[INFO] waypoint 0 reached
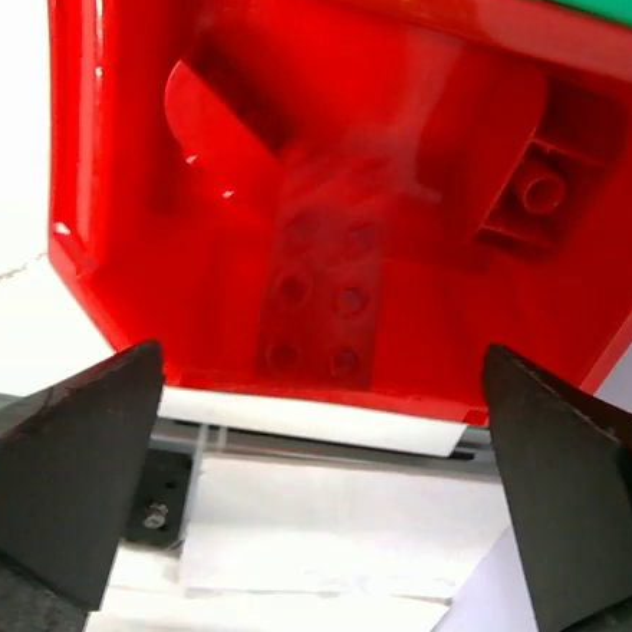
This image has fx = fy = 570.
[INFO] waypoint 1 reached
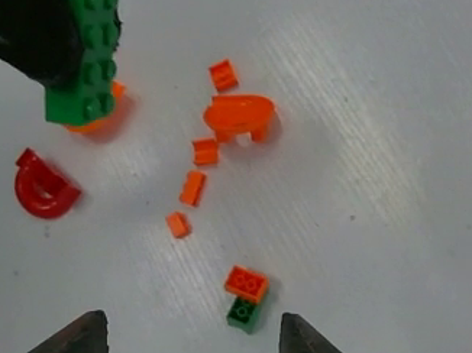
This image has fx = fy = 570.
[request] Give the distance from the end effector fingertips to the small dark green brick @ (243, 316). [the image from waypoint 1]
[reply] 21.9 centimeters.
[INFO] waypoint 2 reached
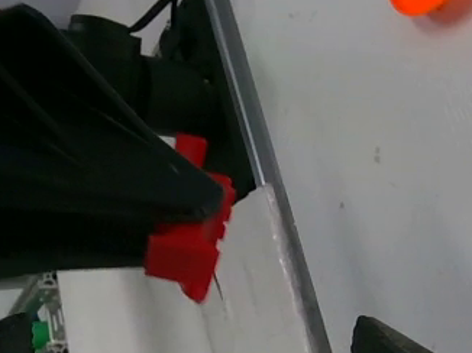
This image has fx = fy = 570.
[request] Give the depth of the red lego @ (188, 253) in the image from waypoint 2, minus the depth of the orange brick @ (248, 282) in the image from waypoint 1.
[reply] -20.9 centimeters.
